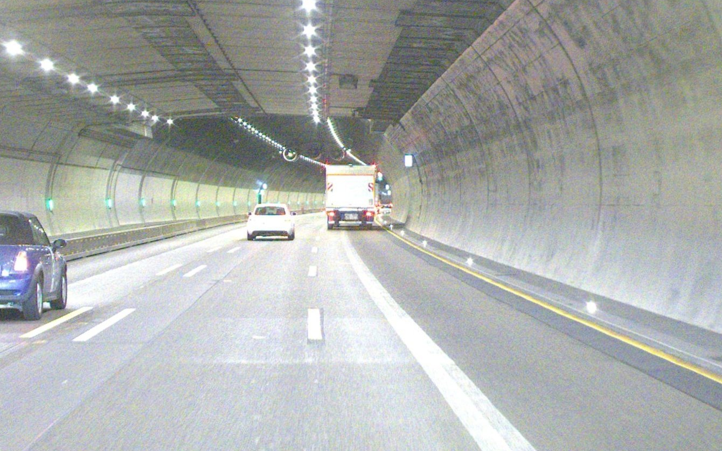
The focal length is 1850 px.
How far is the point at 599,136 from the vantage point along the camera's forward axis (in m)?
31.6

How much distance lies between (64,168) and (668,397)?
62857 mm

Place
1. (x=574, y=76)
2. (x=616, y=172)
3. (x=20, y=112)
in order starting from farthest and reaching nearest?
(x=20, y=112) > (x=574, y=76) > (x=616, y=172)

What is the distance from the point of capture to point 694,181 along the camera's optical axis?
23.9 metres

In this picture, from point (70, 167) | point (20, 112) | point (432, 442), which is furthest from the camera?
point (70, 167)

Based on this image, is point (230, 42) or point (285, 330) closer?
point (285, 330)

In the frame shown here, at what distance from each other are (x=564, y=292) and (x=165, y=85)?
33.0 metres

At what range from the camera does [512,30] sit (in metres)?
35.5

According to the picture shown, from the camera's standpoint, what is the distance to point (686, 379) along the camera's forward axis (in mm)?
15816

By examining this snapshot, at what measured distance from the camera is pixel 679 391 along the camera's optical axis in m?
14.8

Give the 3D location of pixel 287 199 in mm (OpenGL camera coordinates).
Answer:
(-2880, 1017, -72809)

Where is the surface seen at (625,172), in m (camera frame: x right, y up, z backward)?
(4.21, 0.84, -29.32)

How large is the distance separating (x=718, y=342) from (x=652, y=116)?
7.92m

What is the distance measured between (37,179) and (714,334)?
52312 mm

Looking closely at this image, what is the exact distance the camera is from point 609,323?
22.9 m

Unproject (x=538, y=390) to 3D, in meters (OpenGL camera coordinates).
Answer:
(1.43, -1.32, -14.88)

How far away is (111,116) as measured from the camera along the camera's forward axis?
74.4 meters

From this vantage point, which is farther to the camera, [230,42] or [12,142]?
[12,142]

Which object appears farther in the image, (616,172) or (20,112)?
(20,112)

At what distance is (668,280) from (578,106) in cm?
897

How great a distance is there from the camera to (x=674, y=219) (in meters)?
25.1

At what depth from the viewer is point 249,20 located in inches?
1532

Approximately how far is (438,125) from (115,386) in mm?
55499
